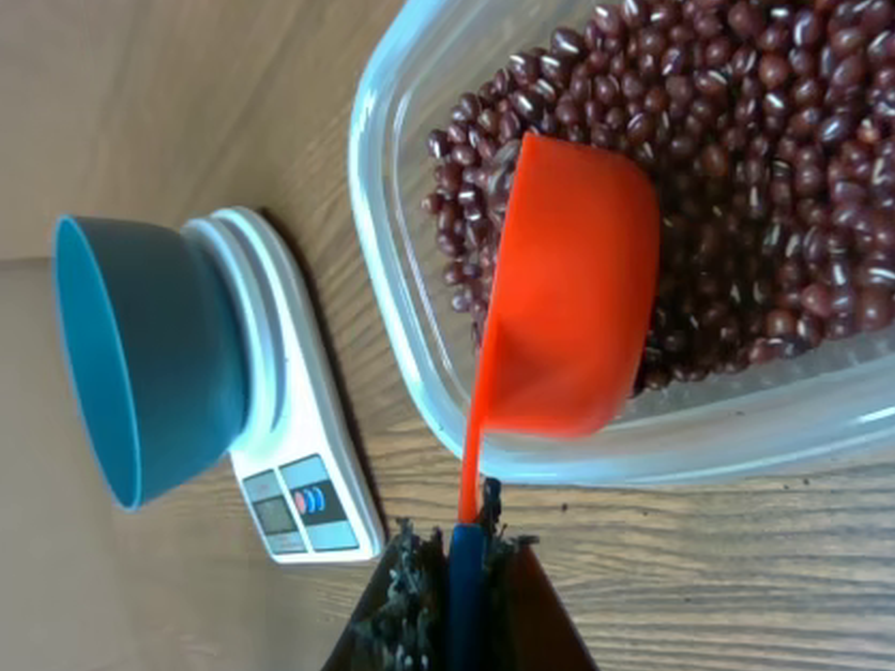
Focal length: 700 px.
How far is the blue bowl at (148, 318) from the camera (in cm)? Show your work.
Real span ≈ 13.7 cm
Edge pixels: (121, 222), (185, 478)
Span in the image = √((185 − 121)² + (478 − 222)²) = 264 px
Distance from the camera = focal length × real span ÷ span in the image = 700 × 13.7 ÷ 264 = 36.3 cm
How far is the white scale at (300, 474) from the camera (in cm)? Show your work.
Real span ≈ 21.0 cm
Edge pixels: (216, 214), (329, 563)
Span in the image = √((329 − 216)² + (563 − 214)²) = 367 px
Distance from the camera = focal length × real span ÷ span in the image = 700 × 21.0 ÷ 367 = 40.1 cm
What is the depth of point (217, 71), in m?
0.449
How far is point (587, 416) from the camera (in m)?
0.135
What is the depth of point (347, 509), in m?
0.363
